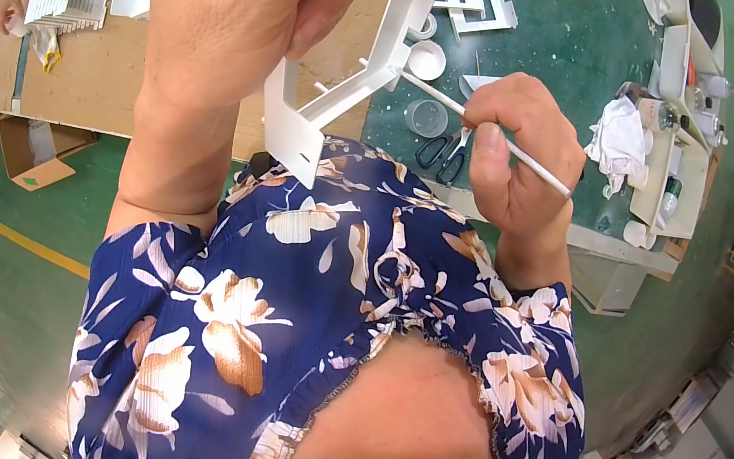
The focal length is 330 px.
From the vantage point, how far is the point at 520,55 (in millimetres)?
520

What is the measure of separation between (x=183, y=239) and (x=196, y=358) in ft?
0.323

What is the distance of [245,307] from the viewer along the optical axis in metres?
0.160

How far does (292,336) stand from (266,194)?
0.112 m

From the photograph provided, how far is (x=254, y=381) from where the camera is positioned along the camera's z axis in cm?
13.7

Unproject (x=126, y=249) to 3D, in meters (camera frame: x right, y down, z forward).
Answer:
(-0.155, 0.017, 0.169)

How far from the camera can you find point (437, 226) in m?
0.258

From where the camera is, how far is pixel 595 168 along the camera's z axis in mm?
631

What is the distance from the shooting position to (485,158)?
15.3cm

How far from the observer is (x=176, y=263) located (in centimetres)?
17.9

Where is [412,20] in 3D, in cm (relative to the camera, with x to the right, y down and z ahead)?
(3.3, -13.3, 17.7)

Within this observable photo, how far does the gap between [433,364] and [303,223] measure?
0.392 ft

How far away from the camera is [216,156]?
0.185 meters

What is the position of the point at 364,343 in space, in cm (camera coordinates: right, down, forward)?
(0.0, 5.7, 15.6)

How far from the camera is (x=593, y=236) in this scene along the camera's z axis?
70.7 cm

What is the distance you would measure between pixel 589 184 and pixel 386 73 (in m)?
0.674
